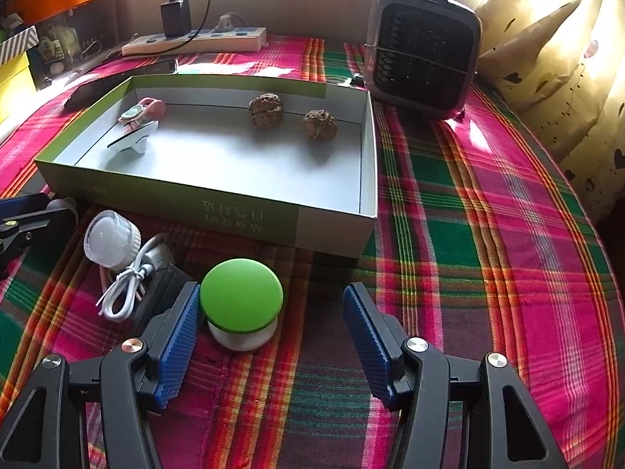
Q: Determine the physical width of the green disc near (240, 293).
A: 3.2 centimetres
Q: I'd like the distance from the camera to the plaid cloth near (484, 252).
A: 15.5 centimetres
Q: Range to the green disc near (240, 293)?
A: 11.0 centimetres
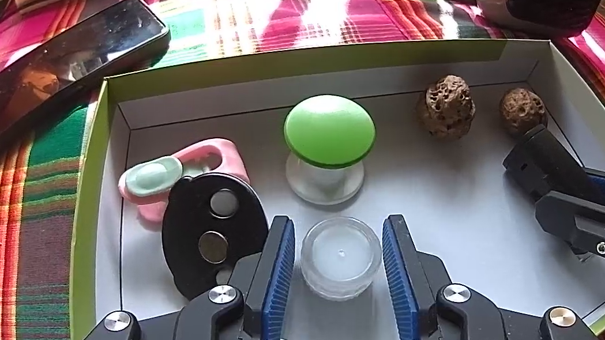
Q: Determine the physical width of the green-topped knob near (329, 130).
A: 3.3 centimetres
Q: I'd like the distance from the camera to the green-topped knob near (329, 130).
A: 12.8 centimetres
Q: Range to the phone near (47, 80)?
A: 15.9 centimetres
